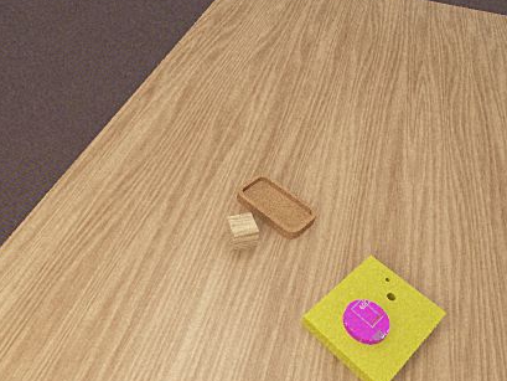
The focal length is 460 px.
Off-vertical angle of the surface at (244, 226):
89 degrees
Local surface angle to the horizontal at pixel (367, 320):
0 degrees
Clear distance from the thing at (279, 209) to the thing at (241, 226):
2 cm
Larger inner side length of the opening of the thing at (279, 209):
9 cm
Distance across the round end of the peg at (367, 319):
5 cm
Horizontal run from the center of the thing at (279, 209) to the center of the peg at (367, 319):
19 cm
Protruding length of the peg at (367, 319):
1 cm
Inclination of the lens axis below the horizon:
45 degrees
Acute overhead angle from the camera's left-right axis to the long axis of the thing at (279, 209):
43 degrees
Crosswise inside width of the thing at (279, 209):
5 cm
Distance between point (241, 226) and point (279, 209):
8 cm
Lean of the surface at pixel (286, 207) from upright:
89 degrees
